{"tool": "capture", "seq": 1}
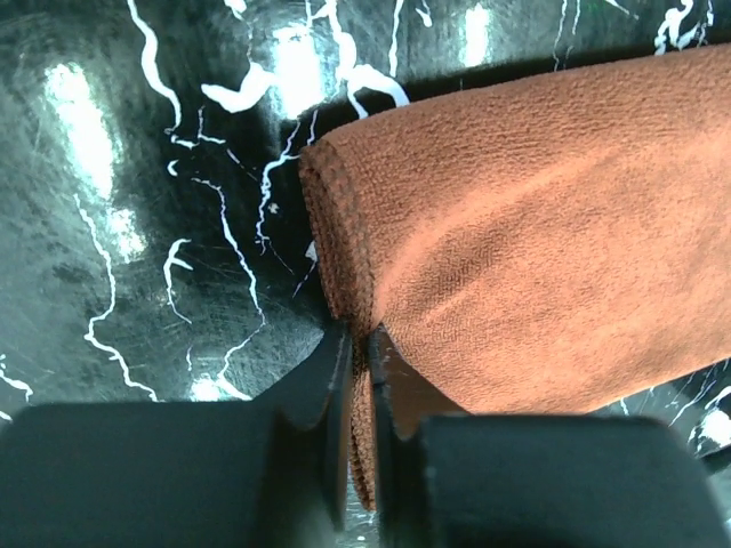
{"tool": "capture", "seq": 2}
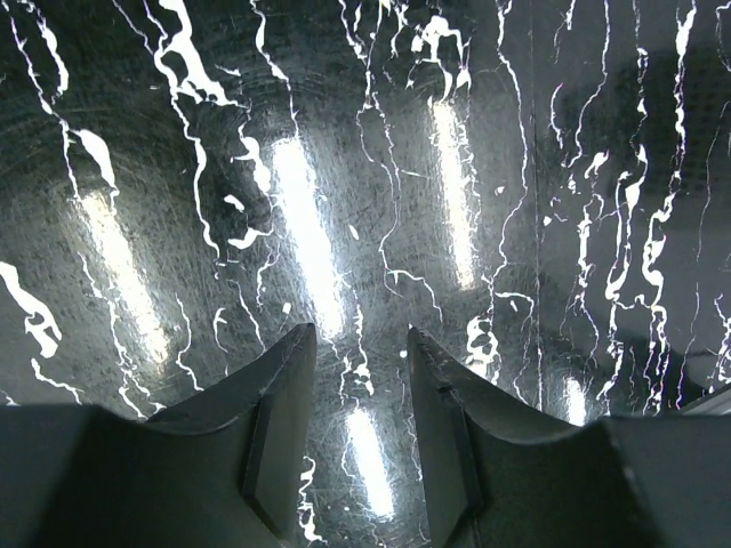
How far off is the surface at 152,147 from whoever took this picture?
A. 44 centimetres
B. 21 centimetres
B. 21 centimetres
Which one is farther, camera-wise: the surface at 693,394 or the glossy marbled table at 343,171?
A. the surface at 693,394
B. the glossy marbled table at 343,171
A. the surface at 693,394
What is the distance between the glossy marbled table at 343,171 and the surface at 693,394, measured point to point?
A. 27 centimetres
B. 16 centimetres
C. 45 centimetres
C. 45 centimetres
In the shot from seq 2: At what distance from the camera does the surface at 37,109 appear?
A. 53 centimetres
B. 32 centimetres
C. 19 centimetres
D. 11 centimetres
C. 19 centimetres
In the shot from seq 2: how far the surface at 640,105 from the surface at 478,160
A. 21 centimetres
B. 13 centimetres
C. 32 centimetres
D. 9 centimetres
B. 13 centimetres
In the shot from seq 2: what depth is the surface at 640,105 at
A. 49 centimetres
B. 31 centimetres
B. 31 centimetres
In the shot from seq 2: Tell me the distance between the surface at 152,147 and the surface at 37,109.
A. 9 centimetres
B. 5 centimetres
B. 5 centimetres
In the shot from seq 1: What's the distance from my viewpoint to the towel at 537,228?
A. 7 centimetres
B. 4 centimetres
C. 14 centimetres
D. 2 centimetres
C. 14 centimetres
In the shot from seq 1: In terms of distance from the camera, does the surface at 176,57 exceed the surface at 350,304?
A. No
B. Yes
A. No
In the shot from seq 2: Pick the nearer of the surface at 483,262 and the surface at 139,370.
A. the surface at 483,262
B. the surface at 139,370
B. the surface at 139,370
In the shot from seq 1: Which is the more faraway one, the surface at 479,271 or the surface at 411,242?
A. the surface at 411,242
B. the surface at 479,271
B. the surface at 479,271
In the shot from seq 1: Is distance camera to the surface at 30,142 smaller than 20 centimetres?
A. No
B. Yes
B. Yes
